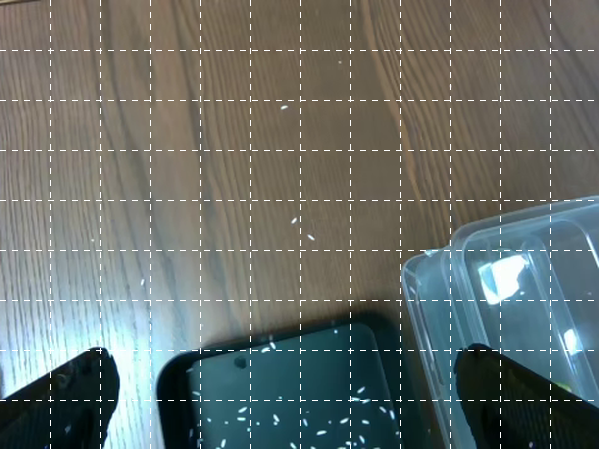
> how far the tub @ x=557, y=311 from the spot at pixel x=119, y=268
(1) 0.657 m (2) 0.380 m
2
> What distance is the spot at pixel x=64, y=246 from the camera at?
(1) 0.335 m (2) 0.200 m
1
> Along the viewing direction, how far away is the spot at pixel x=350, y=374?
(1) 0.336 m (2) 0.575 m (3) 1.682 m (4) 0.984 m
1
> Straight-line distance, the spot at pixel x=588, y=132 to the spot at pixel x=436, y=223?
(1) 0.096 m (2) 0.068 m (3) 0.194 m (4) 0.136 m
3
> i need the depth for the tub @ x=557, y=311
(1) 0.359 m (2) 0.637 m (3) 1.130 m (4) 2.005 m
1
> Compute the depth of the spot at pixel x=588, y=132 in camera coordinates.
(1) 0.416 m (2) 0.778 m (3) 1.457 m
1
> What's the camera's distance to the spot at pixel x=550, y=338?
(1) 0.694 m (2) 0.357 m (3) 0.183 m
2
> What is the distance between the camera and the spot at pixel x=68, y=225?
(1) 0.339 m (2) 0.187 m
1
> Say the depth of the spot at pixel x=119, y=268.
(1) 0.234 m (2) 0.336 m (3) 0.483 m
2
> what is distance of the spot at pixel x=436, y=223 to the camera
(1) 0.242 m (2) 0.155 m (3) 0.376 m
3
